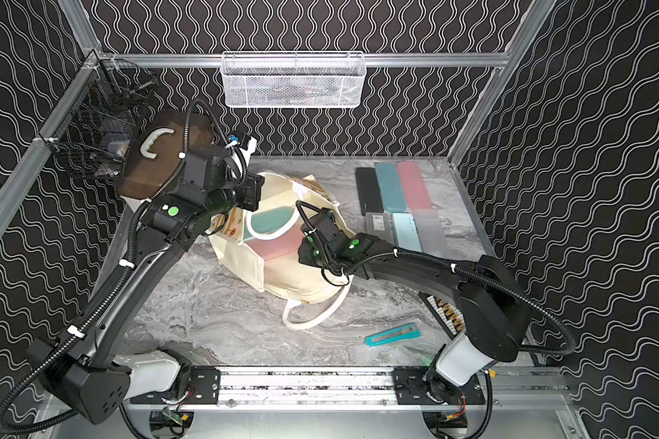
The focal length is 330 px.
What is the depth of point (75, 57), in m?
0.879
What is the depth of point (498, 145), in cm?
101.7
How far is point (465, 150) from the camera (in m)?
1.201
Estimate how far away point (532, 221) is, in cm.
86.2
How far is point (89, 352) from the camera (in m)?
0.389
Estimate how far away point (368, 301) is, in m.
0.888
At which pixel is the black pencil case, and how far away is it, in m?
(370, 194), 1.119 m
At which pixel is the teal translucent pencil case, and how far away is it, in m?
(394, 200), 1.090 m
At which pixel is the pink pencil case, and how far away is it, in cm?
(417, 196), 112.0 cm
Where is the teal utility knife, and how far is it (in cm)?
(399, 333), 83.4 cm
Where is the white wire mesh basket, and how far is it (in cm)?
(246, 79), 86.4 cm
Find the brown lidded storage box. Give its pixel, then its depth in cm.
(163, 139), 101.1 cm
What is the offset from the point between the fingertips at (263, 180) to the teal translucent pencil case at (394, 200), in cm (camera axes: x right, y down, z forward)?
41.7, 5.2, 37.1
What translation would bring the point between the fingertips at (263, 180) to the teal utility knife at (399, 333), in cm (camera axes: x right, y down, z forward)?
34.1, 38.7, 11.6
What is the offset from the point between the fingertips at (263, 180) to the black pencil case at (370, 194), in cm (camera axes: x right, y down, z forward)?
34.5, 3.5, 40.1
